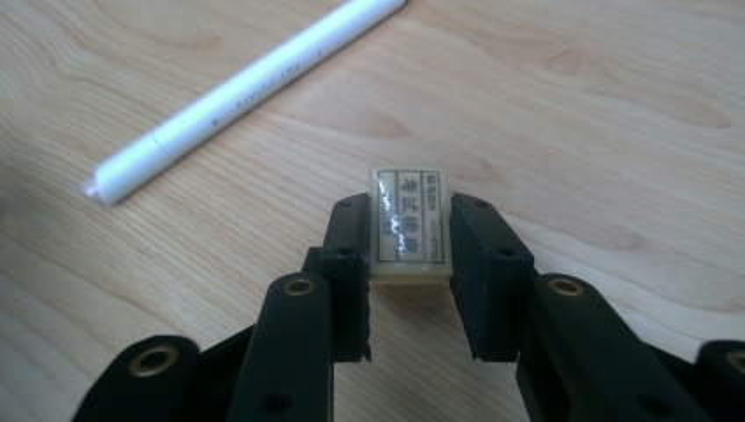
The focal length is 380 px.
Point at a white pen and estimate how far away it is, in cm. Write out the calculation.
Position in the image: (245, 87)
Edge pixels: (232, 77), (254, 108)
Size in the image = √((254 − 232)² + (108 − 77)²) = 38 px
Actual size ≈ 1.3 cm
Depth = focal length × actual size ÷ size in the image = 380 × 1.3 ÷ 38 = 13.0 cm
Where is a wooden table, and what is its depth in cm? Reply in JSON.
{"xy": [615, 106], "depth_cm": 13.7}
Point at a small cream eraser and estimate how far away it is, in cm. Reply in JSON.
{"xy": [410, 231], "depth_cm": 9.1}
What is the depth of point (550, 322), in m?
0.061
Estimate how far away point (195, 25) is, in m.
0.168
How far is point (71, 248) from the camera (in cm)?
12.9
